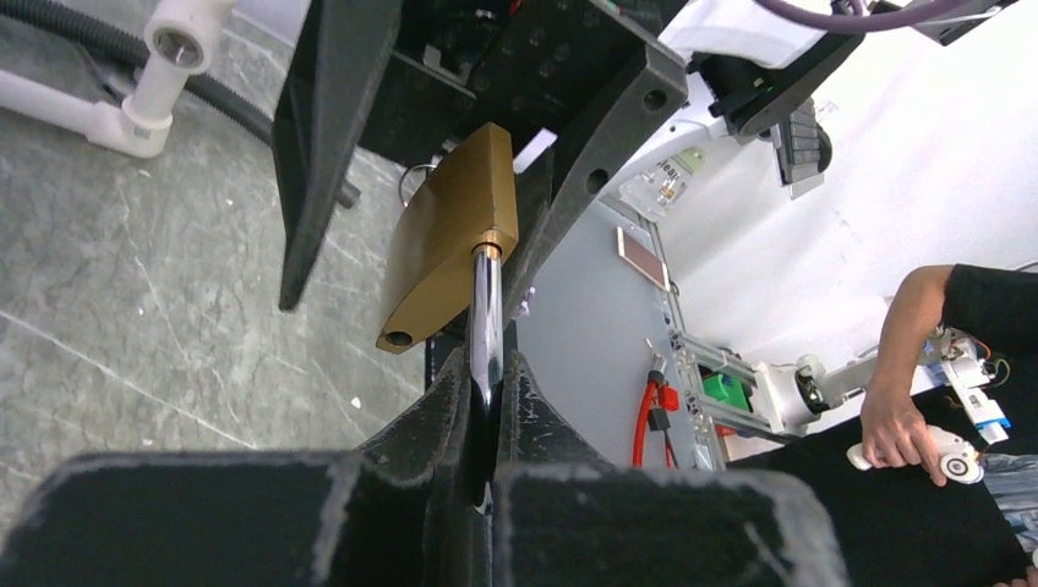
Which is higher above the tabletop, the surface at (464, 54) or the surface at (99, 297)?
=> The surface at (464, 54) is higher.
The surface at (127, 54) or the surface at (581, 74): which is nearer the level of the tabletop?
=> It's the surface at (127, 54).
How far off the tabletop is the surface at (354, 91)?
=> Its height is 336 mm.
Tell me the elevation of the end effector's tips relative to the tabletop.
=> The drop is 328 mm.
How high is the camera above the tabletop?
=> It's 431 mm up.
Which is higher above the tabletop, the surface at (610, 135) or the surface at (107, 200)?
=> The surface at (610, 135) is higher.
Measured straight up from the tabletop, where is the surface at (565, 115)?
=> Its height is 353 mm.
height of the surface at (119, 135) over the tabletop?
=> It's 23 mm up.
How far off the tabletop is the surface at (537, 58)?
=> Its height is 363 mm.
